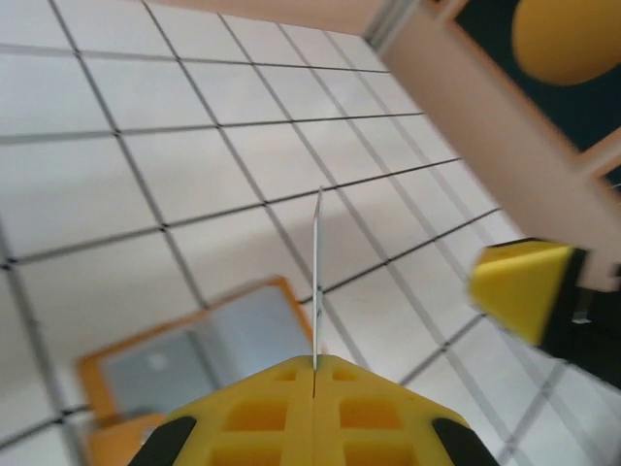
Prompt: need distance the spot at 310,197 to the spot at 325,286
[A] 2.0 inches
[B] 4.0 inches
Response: [B]

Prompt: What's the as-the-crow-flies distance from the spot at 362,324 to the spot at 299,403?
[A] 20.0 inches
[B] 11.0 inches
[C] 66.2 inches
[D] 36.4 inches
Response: [B]

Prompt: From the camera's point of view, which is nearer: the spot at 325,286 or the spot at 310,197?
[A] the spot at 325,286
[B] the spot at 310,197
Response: [A]

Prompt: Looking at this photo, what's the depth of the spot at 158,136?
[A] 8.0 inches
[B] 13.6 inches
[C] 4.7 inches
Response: [B]

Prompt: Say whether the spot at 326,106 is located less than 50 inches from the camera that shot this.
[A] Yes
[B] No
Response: [A]

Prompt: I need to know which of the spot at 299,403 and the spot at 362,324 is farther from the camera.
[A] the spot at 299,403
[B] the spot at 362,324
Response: [B]

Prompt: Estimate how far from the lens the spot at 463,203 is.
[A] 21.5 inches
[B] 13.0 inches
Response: [A]

